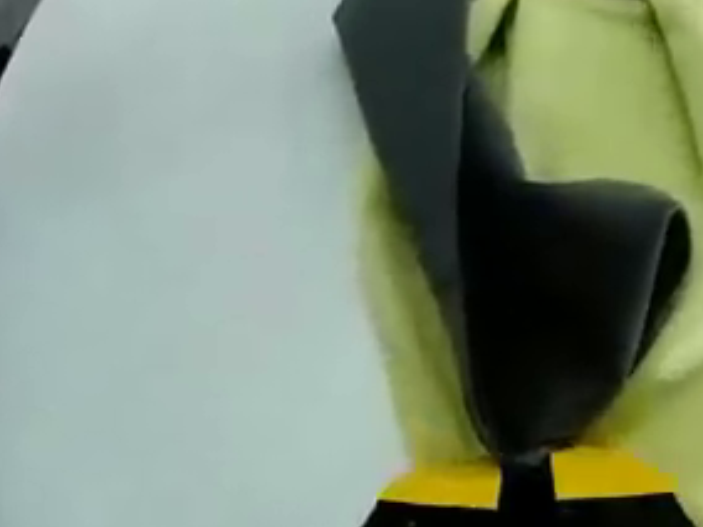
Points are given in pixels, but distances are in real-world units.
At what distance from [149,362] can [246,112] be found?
4.27 inches

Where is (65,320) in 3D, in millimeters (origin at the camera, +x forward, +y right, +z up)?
(197, -122, -25)

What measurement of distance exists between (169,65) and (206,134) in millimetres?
74

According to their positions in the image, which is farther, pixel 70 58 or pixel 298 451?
pixel 70 58

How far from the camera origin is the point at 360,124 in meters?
0.191

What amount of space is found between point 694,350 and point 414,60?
12.2 cm

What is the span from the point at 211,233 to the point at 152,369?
5.3cm

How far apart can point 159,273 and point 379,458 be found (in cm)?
10.7

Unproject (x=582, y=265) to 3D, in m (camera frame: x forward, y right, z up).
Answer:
(0.110, 0.051, -0.001)

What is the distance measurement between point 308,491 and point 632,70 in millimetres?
168

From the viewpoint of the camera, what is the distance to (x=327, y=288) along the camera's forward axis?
0.163 m

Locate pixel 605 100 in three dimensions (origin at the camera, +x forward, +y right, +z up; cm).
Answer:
(14.9, 8.0, 5.3)

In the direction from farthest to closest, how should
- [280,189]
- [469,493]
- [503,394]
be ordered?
[280,189] > [503,394] > [469,493]

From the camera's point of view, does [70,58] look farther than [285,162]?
Yes

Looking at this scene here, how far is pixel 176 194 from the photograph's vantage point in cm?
20.6

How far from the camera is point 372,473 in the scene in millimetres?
133

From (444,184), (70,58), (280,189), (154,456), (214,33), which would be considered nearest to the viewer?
(444,184)

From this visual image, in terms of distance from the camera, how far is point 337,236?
171 millimetres

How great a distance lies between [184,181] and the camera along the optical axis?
8.19 inches

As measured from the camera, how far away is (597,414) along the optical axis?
0.102 meters

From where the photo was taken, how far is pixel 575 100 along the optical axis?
0.152 metres

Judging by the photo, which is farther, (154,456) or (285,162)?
(285,162)

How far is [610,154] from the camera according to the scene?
14.1 centimetres
